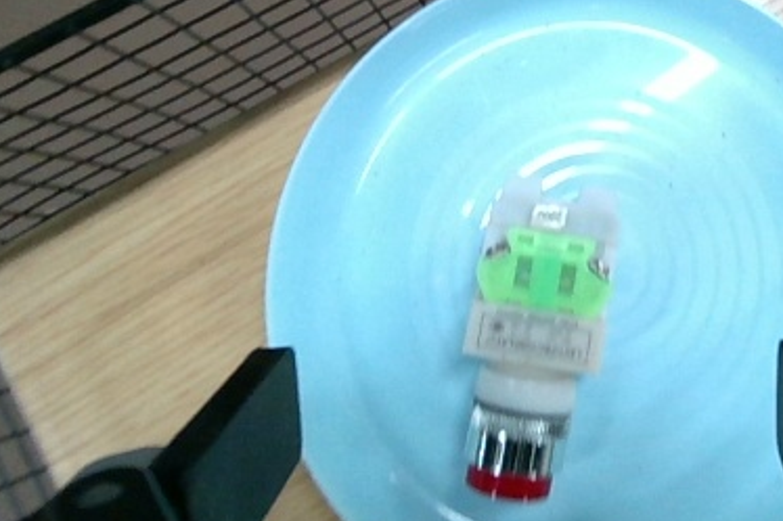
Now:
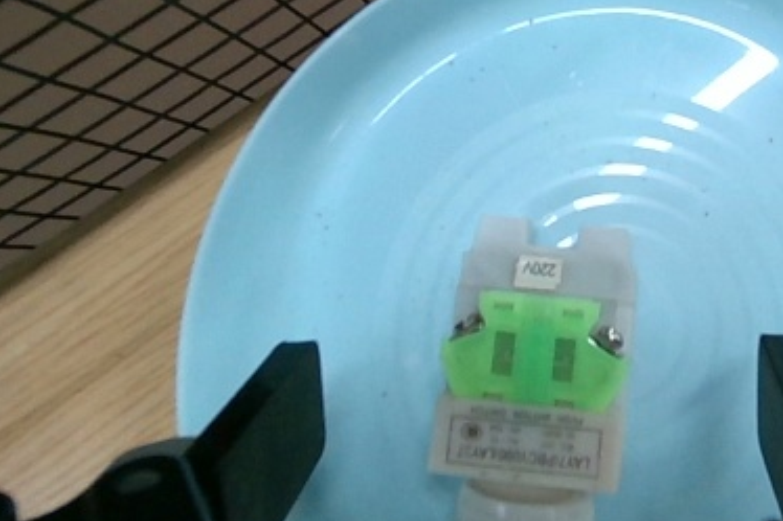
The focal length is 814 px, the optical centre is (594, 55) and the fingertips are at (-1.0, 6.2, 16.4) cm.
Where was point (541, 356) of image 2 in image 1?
[550, 276]
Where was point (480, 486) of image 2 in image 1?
[497, 367]
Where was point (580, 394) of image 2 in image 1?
[578, 305]
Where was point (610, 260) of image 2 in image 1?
[603, 213]
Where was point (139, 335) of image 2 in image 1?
[219, 246]
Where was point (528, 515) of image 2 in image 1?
[531, 388]
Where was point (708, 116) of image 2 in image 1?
[678, 112]
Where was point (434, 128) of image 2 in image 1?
[467, 104]
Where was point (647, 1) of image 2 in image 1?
[639, 20]
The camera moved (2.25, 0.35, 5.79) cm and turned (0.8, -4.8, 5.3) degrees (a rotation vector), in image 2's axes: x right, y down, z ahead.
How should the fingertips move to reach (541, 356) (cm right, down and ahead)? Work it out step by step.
In image 1: (550, 276)
Lens distortion: small
With the camera's turn undone = (550, 276) rotated by (-0.8, 4.8, -5.3) degrees = (639, 288)
Parallax in x = 639 − 541 = 98 px
Pixels from centre = 639 − 594 = 45 px
Depth = (focal length × move right − pixels from centre × move ahead) / parallax = (814 × 2.25 − 45 × 5.79) / 98 = (1831.5 − 260.55) / 98 = 1570.95 / 98 = 16.0 cm
Right of the camera = (x − centre x) × depth / focal length = (541 − 594) × 16.0 / 814 = -1.0 cm
Down from the camera = (y − centre y) × depth / focal length = (356 − 55) × 16.0 / 814 = 5.9 cm
Offset = (right, down, depth) − fingertips = (-1.0, 5.9, 16.0) − (-1.0, 6.2, 16.4) = (0.0, -0.3, -0.4) cm
Would the fingertips close on that exact spot? yes
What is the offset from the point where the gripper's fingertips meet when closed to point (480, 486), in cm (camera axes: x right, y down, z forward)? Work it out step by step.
In image 1: (497, 367)
Lens distortion: small
With the camera's turn undone = (497, 367) rotated by (-0.8, 4.8, -5.3) degrees = (595, 383)
Parallax in x = 595 − 480 = 115 px
Pixels from centre = 595 − 594 = 1 px
Depth = (focal length × move right − pixels from centre × move ahead) / parallax = (814 × 2.25 − 1 × 5.79) / 115 = (1831.5 − 5.79) / 115 = 1825.71 / 115 = 15.9 cm
Right of the camera = (x − centre x) × depth / focal length = (480 − 594) × 15.9 / 814 = -2.2 cm
Down from the camera = (y − centre y) × depth / focal length = (486 − 55) × 15.9 / 814 = 8.4 cm
Offset = (right, down, depth) − fingertips = (-2.2, 8.4, 15.9) − (-1.0, 6.2, 16.4) = (-1.2, 2.2, -0.5) cm
Would the fingertips close on that exact spot? no
